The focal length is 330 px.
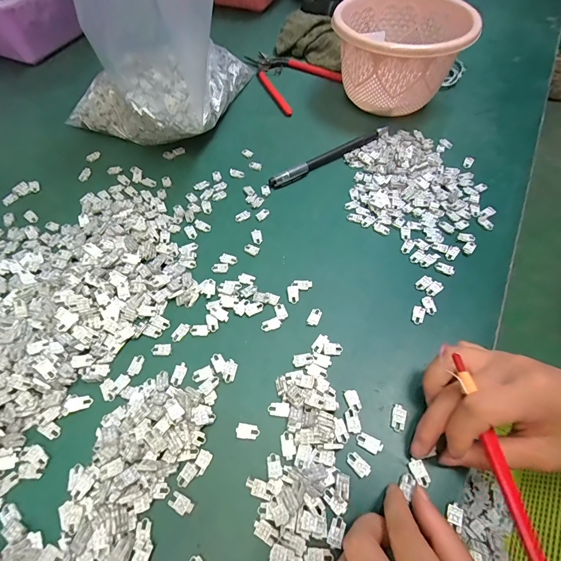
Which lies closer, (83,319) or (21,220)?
(83,319)

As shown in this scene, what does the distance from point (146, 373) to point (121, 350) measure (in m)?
0.03

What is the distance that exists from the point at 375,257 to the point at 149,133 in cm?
26.6

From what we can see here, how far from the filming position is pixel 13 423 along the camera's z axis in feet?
0.71

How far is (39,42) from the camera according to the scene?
0.47 m

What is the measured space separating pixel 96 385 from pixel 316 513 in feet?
0.55

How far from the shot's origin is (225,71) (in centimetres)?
39.4

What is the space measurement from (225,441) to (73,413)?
0.348ft

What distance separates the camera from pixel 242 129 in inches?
15.38

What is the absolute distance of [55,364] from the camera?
23.0cm

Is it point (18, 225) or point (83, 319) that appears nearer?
point (83, 319)

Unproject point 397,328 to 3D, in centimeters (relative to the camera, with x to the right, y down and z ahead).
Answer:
(9.0, 3.7, 25.4)

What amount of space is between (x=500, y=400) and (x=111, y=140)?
0.44m

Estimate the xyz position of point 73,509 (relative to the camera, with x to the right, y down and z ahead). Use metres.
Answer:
(-0.121, 0.133, 0.192)

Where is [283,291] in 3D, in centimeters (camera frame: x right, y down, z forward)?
(0.2, 0.9, 27.0)

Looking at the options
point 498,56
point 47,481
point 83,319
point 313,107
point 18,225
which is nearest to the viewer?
point 47,481

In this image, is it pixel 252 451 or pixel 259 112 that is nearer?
pixel 252 451

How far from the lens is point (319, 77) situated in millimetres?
456

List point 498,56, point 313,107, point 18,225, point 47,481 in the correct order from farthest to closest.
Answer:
point 498,56 > point 313,107 > point 18,225 > point 47,481

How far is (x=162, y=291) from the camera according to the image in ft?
0.89

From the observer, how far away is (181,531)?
0.19 m

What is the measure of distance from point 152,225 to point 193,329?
11.6 cm

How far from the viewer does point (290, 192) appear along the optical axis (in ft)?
1.10
